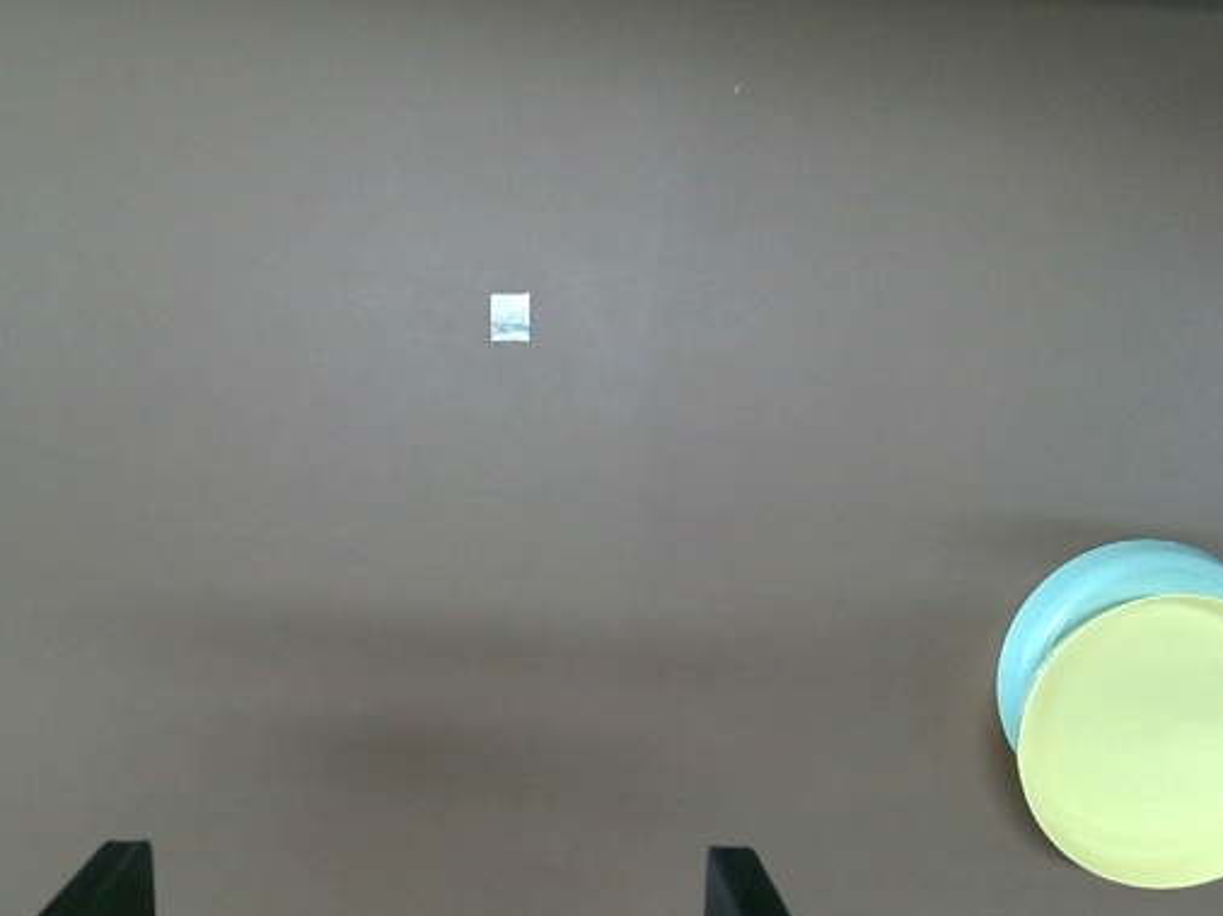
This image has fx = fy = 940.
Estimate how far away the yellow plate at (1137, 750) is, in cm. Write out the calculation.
Physical size ≈ 17.3 cm
Edges: (1137, 603), (1137, 885)
Size in the image = 885 - 603 = 282 px
Distance from the camera = focal length × physical size / size in the image = 940 × 17.3 / 282 = 57.7 cm
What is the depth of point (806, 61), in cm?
56.8
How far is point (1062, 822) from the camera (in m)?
0.56
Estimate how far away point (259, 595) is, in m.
0.60
